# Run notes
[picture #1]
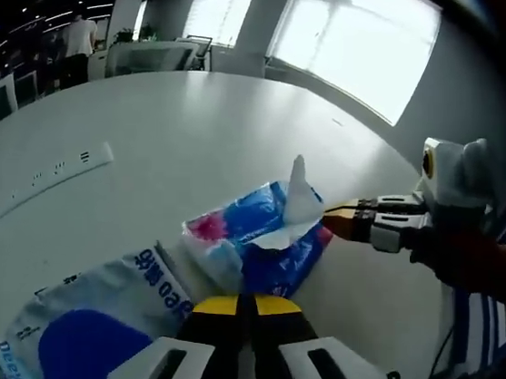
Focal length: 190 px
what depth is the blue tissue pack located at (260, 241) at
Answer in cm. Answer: 12.5
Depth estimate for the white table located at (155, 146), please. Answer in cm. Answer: 25.5
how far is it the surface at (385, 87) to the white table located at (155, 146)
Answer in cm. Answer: 208.0
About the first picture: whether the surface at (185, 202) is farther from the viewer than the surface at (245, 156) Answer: nope
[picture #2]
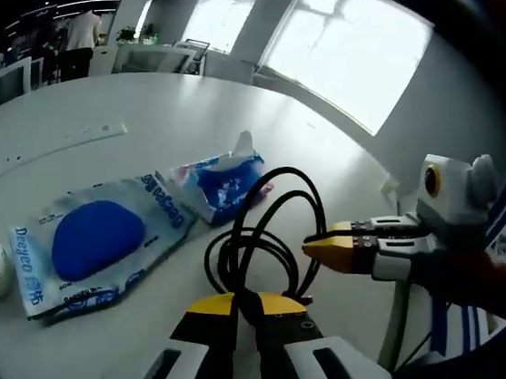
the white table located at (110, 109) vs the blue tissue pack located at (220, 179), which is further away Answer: white table
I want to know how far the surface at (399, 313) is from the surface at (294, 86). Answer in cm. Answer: 249.1
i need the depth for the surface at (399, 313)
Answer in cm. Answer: 22.5
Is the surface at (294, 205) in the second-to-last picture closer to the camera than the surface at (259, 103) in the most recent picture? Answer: yep
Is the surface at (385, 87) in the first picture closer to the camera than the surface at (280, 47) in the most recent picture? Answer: yep
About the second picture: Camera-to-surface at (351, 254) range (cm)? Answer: 13.2
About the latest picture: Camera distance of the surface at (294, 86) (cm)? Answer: 216.7
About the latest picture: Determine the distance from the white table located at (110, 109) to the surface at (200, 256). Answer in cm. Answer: 43.2
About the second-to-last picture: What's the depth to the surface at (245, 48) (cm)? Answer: 229.5
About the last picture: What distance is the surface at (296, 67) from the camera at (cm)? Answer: 206.8
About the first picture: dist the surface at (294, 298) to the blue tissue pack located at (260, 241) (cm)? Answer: 7.7
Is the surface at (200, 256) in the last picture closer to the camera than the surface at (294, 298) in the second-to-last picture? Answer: nope
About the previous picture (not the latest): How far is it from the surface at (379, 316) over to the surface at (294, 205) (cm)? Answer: 17.7
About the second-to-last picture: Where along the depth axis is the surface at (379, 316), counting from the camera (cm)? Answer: 15.3
